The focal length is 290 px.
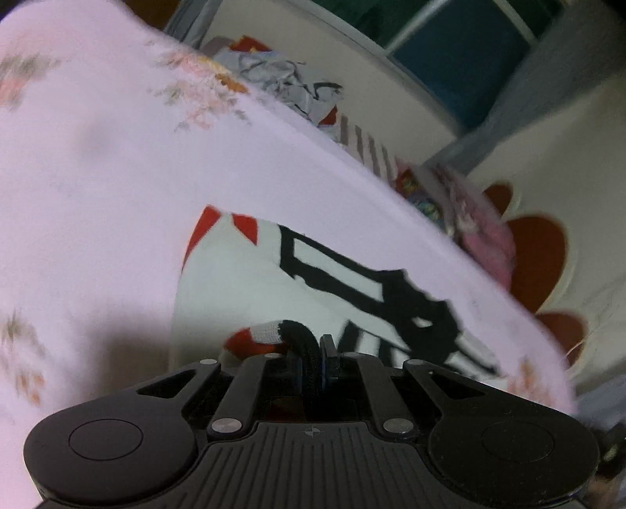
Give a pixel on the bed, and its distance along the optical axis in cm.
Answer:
(98, 164), 15.7 cm

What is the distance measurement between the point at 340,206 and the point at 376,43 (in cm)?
167.2

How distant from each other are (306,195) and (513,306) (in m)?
0.643

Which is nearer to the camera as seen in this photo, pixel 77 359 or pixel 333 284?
pixel 77 359

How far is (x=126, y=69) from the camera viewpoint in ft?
0.711

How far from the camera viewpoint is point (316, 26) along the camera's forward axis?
1242 mm

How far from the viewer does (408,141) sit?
172.1 centimetres

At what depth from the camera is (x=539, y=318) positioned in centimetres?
111.3

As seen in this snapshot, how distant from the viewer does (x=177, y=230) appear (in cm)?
17.9

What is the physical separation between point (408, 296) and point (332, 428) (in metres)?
0.273

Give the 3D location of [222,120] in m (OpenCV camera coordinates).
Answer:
(-0.098, -0.161, 0.276)

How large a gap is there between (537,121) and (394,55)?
108.2 cm

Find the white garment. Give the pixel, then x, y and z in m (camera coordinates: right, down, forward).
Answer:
(242,282), at (-0.045, 0.008, 0.186)

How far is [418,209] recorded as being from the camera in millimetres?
1247

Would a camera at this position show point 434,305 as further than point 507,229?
No

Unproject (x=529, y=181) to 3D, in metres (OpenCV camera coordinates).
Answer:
(1.507, -0.609, 1.536)

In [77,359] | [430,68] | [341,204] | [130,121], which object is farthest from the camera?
[430,68]

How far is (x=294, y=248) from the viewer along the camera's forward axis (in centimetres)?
23.5

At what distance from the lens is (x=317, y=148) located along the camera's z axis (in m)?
0.376
